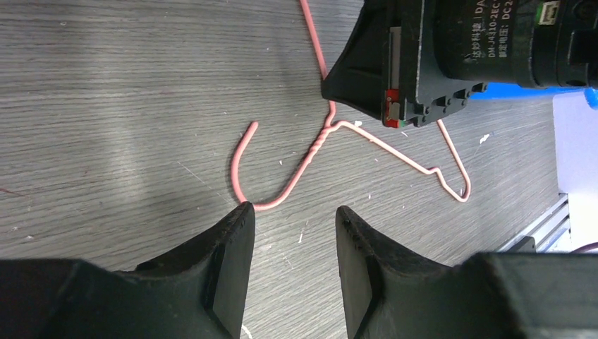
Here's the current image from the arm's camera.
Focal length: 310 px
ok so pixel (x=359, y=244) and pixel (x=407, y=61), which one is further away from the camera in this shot pixel (x=407, y=61)
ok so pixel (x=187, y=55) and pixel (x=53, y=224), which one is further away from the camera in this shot pixel (x=187, y=55)
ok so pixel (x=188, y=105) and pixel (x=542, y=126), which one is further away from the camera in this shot pixel (x=542, y=126)
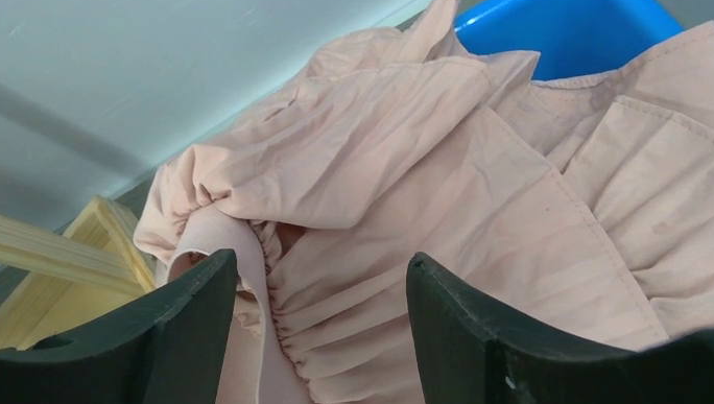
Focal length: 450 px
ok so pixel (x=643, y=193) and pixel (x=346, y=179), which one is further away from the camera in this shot pixel (x=643, y=193)
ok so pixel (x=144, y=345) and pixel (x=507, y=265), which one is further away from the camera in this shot pixel (x=507, y=265)
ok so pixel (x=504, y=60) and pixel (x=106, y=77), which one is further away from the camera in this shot pixel (x=106, y=77)
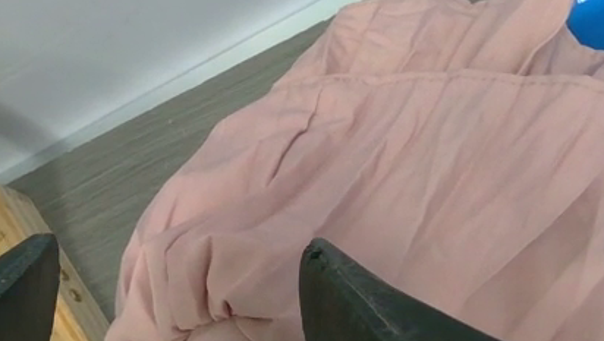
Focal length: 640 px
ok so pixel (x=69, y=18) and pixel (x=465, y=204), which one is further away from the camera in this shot pixel (x=69, y=18)
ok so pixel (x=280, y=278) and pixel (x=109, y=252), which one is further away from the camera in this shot pixel (x=109, y=252)
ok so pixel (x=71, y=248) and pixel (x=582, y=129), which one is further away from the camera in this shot pixel (x=71, y=248)
